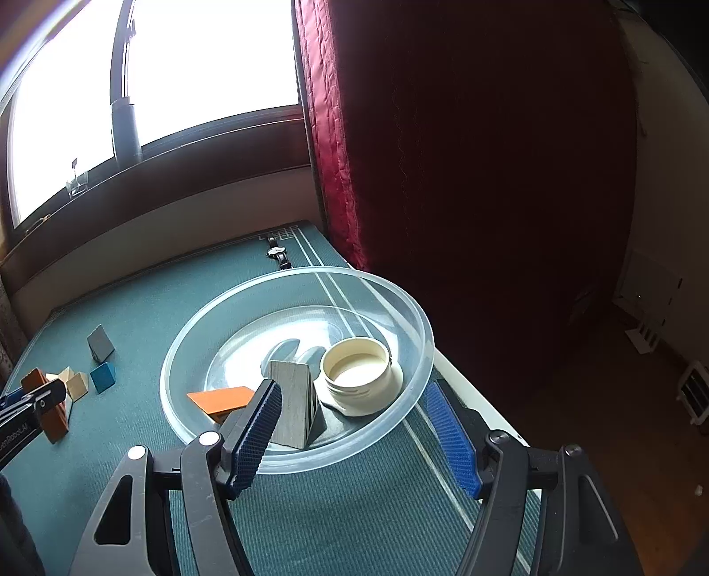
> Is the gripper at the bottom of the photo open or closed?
It is open.
> The grey wedge @ (293, 399) — depth?
169 mm
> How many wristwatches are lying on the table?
There is one wristwatch on the table.
> What's the distance from my viewpoint to the orange wedge @ (222, 399)?
165 mm
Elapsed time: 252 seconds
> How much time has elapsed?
252 seconds
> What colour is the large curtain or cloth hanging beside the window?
Dark red
> Which is further into the scene, pixel (563, 264) or pixel (275, 453)?
Pixel (563, 264)
